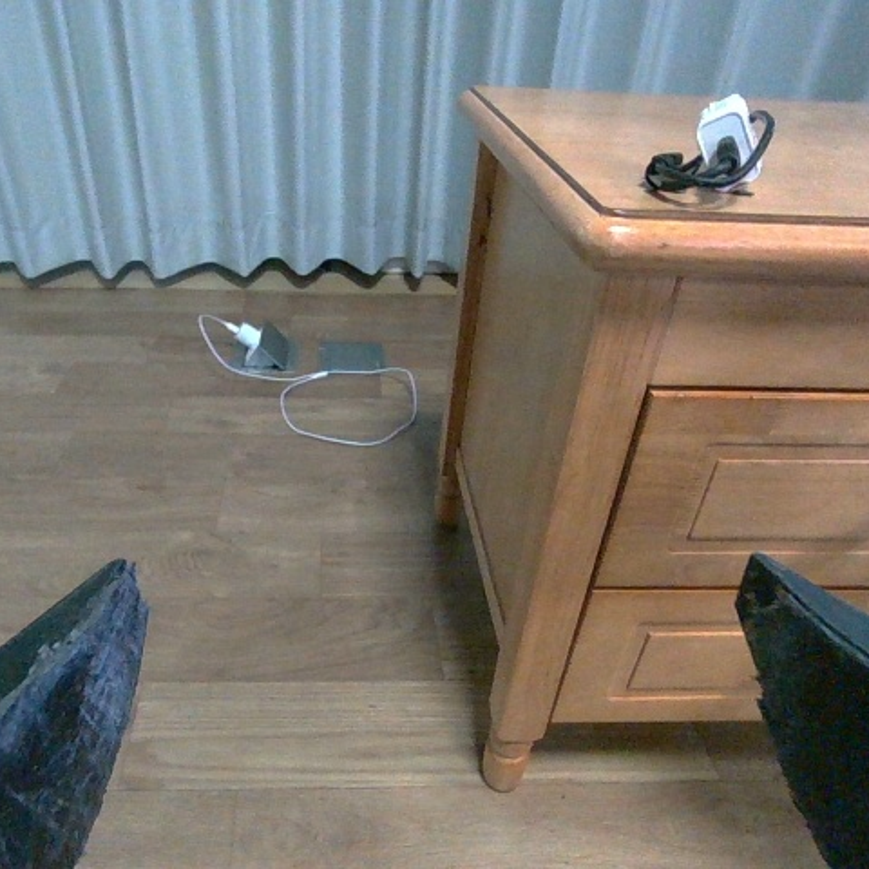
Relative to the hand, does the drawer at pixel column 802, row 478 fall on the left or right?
I'd say right.

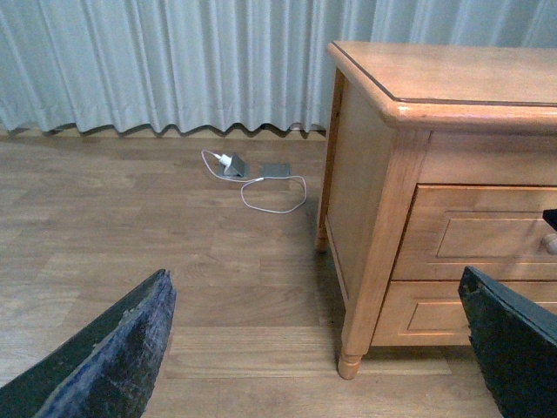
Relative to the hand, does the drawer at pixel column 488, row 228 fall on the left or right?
I'd say right.

